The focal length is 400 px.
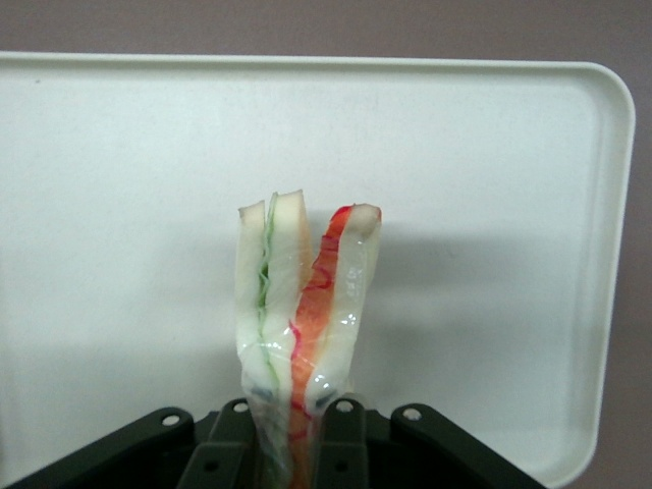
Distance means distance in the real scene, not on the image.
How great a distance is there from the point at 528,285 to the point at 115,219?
251mm

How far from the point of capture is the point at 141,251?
226mm

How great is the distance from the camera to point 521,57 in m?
0.226

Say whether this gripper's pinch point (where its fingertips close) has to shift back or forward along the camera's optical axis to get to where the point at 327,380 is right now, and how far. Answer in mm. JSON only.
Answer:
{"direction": "back", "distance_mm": 43}

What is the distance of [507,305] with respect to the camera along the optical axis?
0.821ft

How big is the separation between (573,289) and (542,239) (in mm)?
40

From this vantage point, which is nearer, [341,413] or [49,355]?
[341,413]

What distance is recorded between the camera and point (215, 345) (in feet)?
0.783

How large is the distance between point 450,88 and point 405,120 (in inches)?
1.25

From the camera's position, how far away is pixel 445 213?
0.237 m

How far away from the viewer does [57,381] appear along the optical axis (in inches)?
9.23

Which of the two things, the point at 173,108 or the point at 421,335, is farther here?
the point at 421,335

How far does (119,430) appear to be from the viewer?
0.106m

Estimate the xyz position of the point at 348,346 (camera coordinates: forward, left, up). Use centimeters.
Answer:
(12.5, -0.6, -3.1)

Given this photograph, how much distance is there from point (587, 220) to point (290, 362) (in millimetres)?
219

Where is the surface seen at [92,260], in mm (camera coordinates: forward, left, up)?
(224, 135, -6)

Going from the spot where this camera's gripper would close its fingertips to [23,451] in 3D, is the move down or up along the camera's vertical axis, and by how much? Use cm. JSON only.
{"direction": "down", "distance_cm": 7.0}

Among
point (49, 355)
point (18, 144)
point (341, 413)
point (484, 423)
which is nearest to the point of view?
point (341, 413)

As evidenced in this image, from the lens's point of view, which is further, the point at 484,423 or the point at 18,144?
the point at 484,423

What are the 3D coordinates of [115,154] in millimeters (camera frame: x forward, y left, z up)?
(216, 117, 53)

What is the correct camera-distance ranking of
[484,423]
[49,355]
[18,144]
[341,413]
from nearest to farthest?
[341,413]
[18,144]
[49,355]
[484,423]

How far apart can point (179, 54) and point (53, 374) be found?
7.84 inches

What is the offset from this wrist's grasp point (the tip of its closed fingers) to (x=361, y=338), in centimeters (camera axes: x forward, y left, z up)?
(8.2, -3.2, -0.3)

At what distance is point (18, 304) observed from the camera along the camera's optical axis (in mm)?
225

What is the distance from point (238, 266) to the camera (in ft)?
0.444

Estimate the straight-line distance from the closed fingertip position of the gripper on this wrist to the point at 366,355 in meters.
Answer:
0.092

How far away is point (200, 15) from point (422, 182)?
152 millimetres
